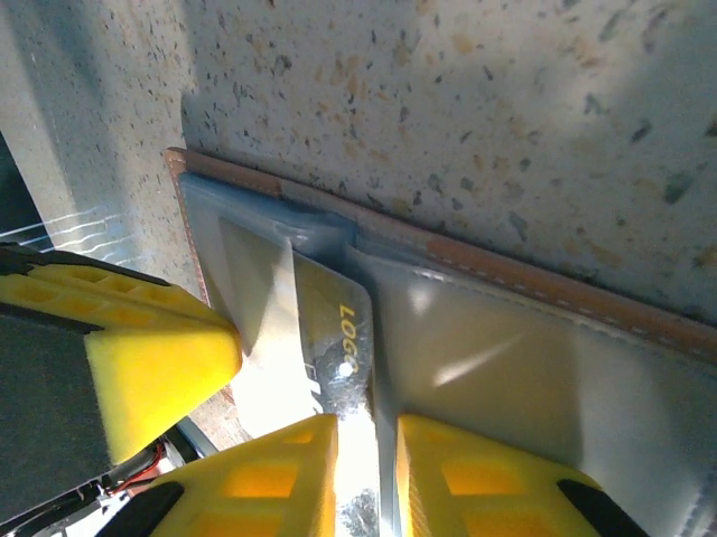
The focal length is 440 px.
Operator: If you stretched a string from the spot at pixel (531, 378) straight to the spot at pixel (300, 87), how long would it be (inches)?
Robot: 2.6 in
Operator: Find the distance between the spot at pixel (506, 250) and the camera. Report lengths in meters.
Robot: 0.065 m
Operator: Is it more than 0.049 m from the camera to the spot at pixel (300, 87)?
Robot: Yes
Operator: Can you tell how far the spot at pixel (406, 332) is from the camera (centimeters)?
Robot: 8.2 cm
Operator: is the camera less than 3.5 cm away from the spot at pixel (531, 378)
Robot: No
